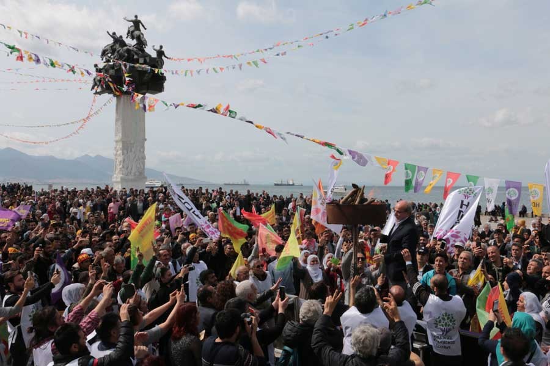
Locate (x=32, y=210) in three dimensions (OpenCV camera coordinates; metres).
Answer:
(-9.89, 1.14, 20.16)

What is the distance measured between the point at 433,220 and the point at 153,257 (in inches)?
699

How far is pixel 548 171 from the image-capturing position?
29.1 feet

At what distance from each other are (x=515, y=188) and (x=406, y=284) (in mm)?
7656

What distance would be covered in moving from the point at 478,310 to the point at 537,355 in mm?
1175

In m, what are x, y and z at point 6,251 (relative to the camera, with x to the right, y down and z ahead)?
(-5.25, 1.33, 9.66)

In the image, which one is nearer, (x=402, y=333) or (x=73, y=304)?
(x=402, y=333)

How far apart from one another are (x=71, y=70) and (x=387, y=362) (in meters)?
17.7

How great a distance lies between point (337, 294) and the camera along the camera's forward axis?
4523mm

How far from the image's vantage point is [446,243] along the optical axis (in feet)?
33.5

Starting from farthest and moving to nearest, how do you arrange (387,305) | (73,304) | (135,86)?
1. (135,86)
2. (73,304)
3. (387,305)

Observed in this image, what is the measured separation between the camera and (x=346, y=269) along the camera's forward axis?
21.1ft

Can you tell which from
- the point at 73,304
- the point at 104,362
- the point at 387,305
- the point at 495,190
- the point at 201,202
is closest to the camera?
the point at 104,362

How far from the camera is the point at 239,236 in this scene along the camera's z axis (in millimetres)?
10281

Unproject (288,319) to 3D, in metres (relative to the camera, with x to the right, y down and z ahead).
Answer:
(0.18, 1.79, 6.46)

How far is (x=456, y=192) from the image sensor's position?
10.5 metres

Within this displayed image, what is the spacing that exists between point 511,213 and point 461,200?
389cm

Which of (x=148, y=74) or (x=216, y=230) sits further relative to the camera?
(x=148, y=74)

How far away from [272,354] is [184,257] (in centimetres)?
381

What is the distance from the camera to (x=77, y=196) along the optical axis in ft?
79.3

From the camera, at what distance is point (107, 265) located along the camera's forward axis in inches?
272

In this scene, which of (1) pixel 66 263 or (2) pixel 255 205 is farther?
(2) pixel 255 205

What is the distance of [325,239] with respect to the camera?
1058cm
